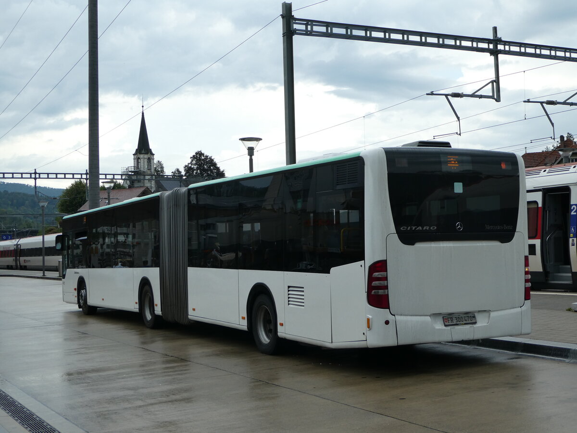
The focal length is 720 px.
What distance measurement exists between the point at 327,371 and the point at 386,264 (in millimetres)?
1708

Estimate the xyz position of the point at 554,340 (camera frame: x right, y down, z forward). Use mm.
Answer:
(3610, 1686, 9758)

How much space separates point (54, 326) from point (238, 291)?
6806 millimetres

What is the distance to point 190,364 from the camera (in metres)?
10.1

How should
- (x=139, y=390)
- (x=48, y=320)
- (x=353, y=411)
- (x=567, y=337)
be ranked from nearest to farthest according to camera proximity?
(x=353, y=411) < (x=139, y=390) < (x=567, y=337) < (x=48, y=320)

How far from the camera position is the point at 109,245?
1753cm

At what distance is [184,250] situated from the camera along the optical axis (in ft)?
44.0

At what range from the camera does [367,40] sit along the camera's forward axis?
1717cm

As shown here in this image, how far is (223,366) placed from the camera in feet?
32.1

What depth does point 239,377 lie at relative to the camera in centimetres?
884

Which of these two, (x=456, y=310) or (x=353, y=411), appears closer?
(x=353, y=411)

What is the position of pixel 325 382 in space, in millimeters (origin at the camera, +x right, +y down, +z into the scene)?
(428, 1932, 8367)

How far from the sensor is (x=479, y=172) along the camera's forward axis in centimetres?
912

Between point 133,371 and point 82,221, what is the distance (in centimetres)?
1088

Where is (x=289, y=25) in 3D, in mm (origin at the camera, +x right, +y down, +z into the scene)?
(16, -4265, 16094)

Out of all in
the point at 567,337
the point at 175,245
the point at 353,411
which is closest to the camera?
the point at 353,411

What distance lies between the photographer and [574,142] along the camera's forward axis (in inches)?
2539

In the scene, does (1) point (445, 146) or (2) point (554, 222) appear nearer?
(1) point (445, 146)

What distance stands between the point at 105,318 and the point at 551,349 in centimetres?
1220

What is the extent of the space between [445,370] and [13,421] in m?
4.99

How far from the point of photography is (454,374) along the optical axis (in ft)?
28.1

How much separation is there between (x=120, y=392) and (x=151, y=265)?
6919 mm

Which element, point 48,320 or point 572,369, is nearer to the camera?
point 572,369
